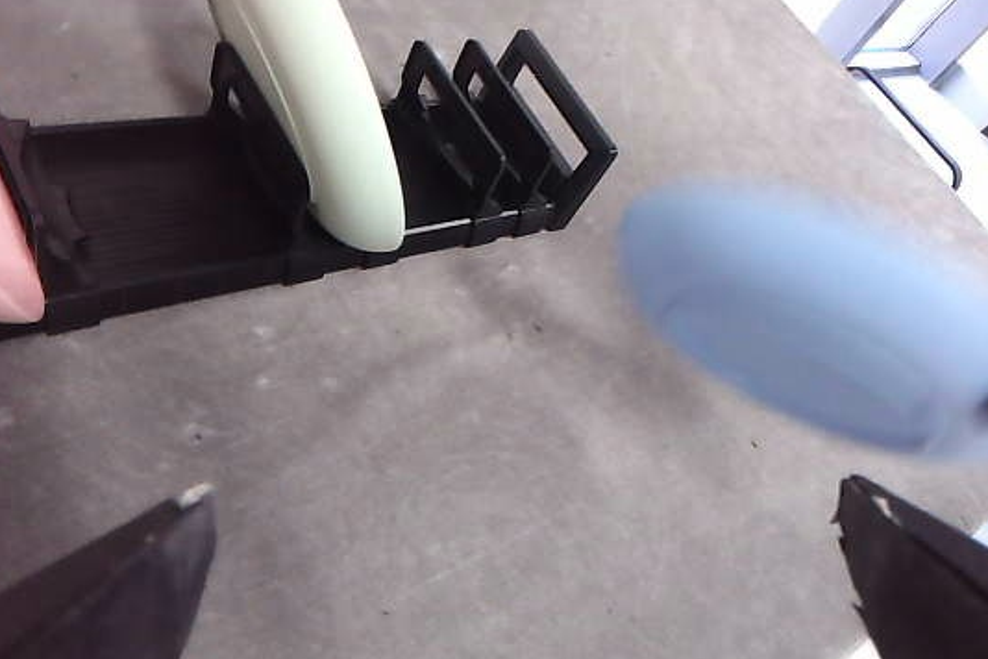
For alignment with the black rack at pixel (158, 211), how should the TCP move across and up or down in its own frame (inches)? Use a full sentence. To line the gripper up with the black rack at pixel (158, 211) in its own frame, it should move 7.9 in left and 1.6 in down.
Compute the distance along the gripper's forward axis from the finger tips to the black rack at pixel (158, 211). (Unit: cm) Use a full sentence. Moving straight along its axis, the tool tip reaches the level of the black rack at pixel (158, 211) after 34.0 cm.
